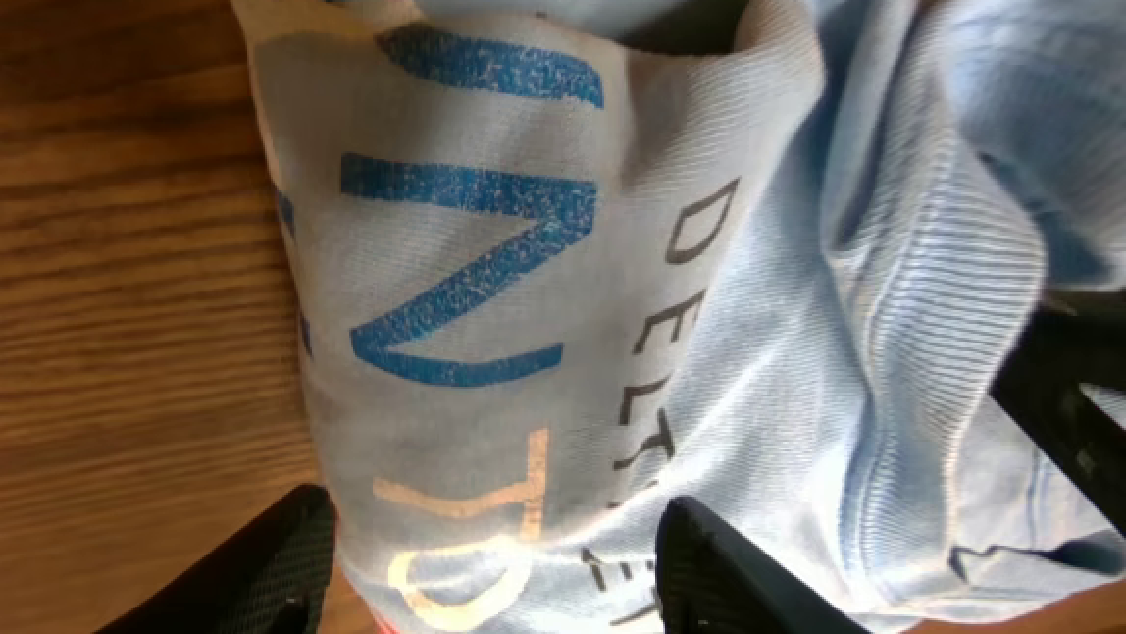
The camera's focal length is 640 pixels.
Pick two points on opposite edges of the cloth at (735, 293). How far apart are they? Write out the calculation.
Real size: about 12.1 cm
Edge pixels: (298, 296), (1040, 292)
Size in the image = sqrt((1040 - 298)^2 + (296 - 292)^2) = 742 px
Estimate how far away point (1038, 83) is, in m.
0.117
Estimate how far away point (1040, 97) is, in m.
0.118
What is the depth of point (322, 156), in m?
0.081
